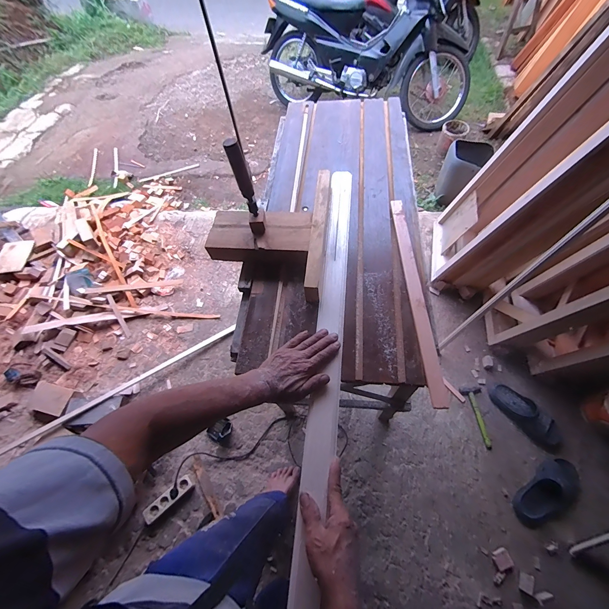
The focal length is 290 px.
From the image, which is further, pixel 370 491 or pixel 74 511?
pixel 370 491

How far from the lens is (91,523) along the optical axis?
0.223 metres

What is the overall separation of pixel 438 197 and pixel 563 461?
59.44 inches

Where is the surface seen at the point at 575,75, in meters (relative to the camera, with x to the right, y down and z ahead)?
(0.914, -0.772, 0.973)

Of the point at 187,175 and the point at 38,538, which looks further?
the point at 187,175

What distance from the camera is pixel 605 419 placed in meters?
1.087

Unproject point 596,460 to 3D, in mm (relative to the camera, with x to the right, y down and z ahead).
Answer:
(1108, 590, 1092)

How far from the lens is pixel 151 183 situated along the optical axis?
2.288 m

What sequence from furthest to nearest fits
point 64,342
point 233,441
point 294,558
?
point 64,342 > point 233,441 > point 294,558

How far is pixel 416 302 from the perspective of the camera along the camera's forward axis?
1.983 feet

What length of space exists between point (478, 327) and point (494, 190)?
0.667m

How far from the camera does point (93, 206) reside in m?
2.023

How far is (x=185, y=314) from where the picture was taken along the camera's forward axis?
1.602 metres

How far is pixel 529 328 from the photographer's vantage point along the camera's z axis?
1.151 metres

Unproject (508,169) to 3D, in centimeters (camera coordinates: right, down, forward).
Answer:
(93.3, -61.9, 132.2)

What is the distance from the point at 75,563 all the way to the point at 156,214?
2.120m

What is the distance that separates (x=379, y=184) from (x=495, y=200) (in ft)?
3.104

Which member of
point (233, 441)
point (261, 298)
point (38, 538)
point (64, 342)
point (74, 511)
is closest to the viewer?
point (38, 538)

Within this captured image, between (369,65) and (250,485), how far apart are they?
2.924m

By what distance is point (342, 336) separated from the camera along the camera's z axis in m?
0.581

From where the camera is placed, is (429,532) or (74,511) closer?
(74,511)

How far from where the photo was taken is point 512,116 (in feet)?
6.833

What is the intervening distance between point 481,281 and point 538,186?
1.603 ft
